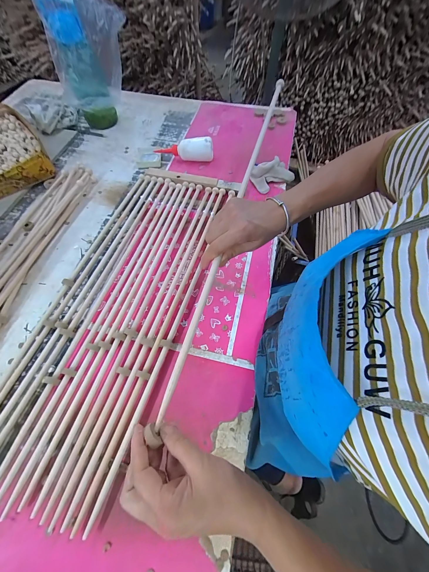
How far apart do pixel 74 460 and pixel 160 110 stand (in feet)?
3.333

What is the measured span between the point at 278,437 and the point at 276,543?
16.3 cm

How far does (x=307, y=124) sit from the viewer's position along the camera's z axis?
131.4 centimetres

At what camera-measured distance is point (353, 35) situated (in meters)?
1.003

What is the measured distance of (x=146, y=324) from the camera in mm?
447

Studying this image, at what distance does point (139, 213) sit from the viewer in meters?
0.594

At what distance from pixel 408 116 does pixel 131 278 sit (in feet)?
5.352

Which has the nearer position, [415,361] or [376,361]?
[415,361]

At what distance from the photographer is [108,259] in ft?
1.746

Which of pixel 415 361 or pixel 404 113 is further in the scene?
pixel 404 113

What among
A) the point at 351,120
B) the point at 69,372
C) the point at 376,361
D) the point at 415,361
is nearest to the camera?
the point at 415,361

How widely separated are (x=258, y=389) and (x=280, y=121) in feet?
2.719

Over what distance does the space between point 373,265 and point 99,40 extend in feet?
2.952

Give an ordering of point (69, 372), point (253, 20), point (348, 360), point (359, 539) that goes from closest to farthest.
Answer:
point (348, 360)
point (69, 372)
point (359, 539)
point (253, 20)

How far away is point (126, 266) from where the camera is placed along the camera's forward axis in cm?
52.2

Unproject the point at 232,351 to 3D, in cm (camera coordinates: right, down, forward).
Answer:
(3.4, 12.3, 42.8)

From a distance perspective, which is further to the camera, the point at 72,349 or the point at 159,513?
the point at 72,349

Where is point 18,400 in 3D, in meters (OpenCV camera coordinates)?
(-0.335, 0.195, 0.389)

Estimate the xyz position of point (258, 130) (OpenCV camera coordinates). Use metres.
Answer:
(0.148, -0.527, 0.771)

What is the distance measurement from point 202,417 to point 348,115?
162.8 centimetres

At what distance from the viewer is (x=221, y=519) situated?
0.208 m

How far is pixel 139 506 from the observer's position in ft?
0.718

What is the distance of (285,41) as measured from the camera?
1052mm
